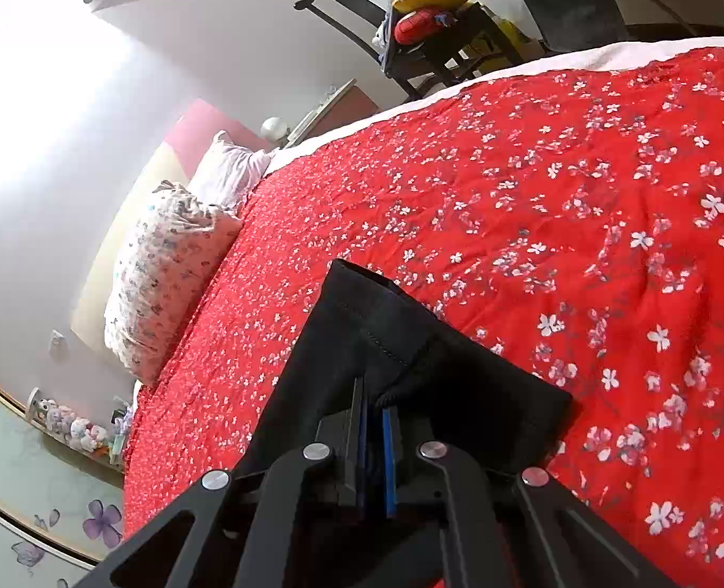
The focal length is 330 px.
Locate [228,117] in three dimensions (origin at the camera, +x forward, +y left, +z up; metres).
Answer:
(1.419, 0.701, 0.920)

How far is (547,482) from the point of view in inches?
2.25

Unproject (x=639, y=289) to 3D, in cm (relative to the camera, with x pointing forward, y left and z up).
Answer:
(10.1, -11.7, 0.3)

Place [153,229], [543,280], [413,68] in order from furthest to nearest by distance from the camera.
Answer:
[413,68], [153,229], [543,280]

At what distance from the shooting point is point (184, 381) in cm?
66.6

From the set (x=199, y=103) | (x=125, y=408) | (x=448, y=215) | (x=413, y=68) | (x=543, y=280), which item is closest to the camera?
(x=543, y=280)

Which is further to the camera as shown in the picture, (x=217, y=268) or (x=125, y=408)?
(x=125, y=408)

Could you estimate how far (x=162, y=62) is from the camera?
1.25 metres

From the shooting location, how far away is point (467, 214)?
22.2cm

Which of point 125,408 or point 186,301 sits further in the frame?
point 125,408

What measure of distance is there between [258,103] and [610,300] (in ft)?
6.24

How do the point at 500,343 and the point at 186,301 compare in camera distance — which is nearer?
the point at 500,343

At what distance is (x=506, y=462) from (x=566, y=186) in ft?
0.53

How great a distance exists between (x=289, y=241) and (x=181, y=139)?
54.91 inches

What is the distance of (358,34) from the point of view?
1261 millimetres

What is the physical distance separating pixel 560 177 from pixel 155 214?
1.12 meters

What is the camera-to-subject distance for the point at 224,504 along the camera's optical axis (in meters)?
0.06

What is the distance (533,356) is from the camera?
0.14m

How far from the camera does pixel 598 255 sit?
128mm

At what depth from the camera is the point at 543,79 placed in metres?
0.24

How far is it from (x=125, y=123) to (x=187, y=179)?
58.9 centimetres

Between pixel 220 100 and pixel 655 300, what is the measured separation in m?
1.95

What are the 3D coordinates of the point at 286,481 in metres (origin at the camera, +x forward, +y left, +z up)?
(0.063, 0.017, -0.041)
